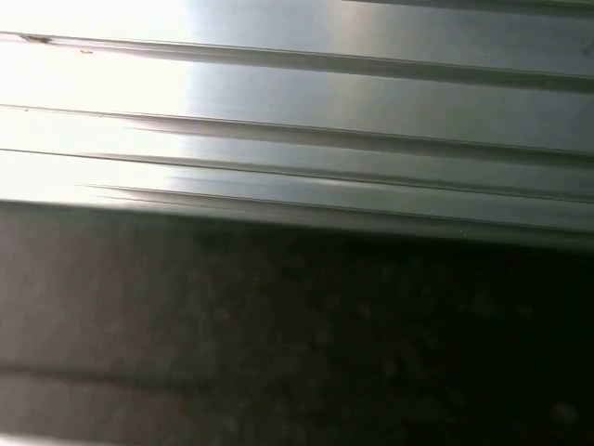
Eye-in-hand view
Can you tell how far the spot at pixel (522, 323) is from the camera in mm? Number only. -> 163
Give me the depth of the spot at pixel (141, 404). Report lengths in mm. Number only. -> 165
Measure the straight-line distance from the spot at pixel (141, 404) to the spot at pixel (522, 323). Report lengths in mm. Number only. -> 176
Estimate the camera's range to the spot at pixel (219, 122). Report lengths in mm. Number only. -> 196
Let me know the depth of the spot at pixel (195, 378). Report lengths in mm. Number only. -> 166
What distance is there between the spot at pixel (38, 403) and the spot at pixel (195, 378) in mm? Number only. -> 74
